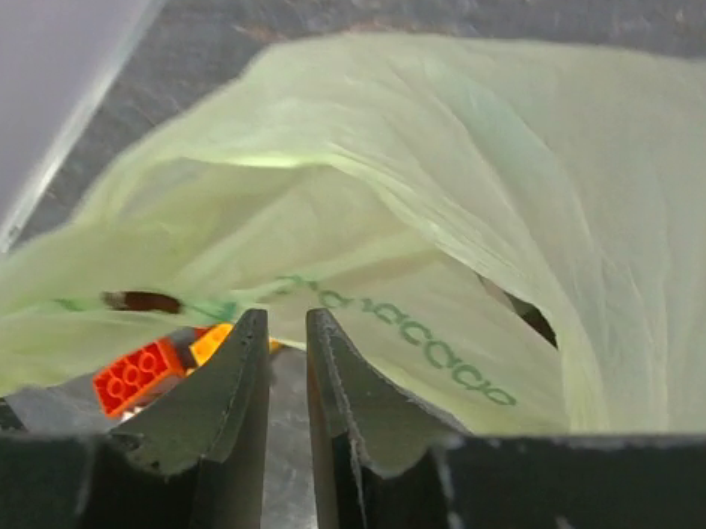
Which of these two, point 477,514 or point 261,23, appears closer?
point 477,514

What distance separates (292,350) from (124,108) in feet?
0.86

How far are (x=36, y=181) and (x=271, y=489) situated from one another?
1.140ft

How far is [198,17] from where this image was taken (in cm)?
51.8

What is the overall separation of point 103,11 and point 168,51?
98 mm

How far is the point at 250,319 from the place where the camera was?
0.13 metres

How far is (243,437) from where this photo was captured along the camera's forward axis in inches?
3.37

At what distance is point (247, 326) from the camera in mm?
128

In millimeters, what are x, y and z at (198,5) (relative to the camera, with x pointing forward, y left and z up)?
(520, 129, 215)

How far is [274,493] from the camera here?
1.394 feet

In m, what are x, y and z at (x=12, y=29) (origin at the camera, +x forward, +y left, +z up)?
(0.521, 0.291, 0.202)

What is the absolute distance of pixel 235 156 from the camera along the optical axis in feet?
0.55

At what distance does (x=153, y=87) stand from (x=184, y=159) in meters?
0.39

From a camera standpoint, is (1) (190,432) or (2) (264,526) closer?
(1) (190,432)

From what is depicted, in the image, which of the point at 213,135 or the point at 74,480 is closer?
the point at 74,480

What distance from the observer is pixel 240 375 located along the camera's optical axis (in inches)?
3.91

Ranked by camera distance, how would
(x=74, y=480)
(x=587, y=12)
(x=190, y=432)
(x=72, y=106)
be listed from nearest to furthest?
(x=74, y=480)
(x=190, y=432)
(x=587, y=12)
(x=72, y=106)

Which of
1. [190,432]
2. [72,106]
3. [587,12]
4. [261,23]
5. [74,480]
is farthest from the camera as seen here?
[72,106]

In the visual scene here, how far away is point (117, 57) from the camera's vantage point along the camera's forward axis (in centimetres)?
54.4

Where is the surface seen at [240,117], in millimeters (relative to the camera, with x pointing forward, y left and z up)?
(176, 32, 41)

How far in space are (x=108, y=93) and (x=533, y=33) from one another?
1.142 feet

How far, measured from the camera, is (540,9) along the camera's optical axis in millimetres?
419
